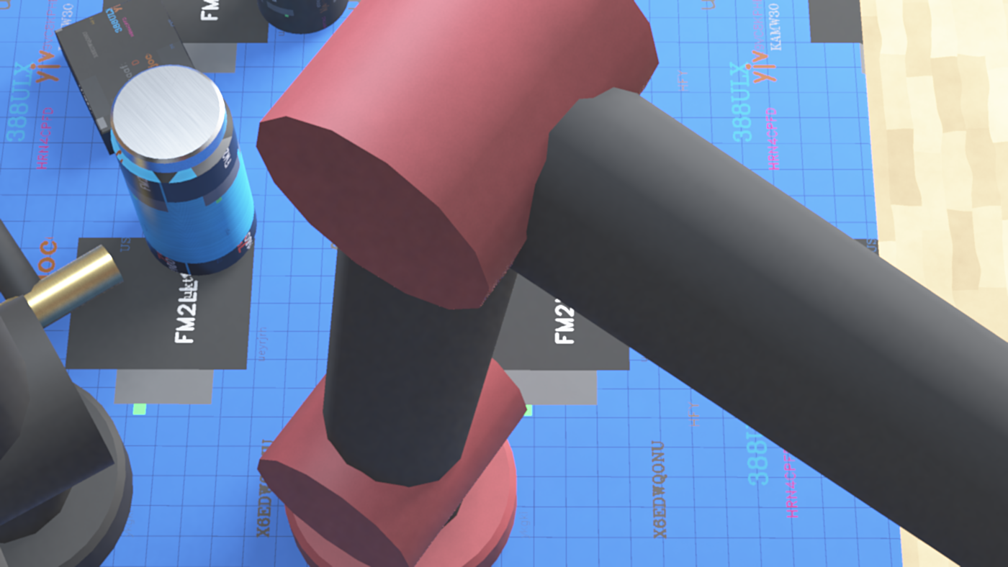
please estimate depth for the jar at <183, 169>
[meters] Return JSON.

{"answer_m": 1.24}

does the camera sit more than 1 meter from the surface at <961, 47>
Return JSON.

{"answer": true}

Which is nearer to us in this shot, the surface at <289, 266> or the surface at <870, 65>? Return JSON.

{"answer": "surface at <289, 266>"}

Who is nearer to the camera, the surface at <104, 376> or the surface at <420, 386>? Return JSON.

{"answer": "surface at <420, 386>"}

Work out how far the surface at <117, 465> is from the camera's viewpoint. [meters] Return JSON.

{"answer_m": 1.27}

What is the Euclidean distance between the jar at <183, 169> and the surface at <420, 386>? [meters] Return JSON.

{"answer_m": 0.31}

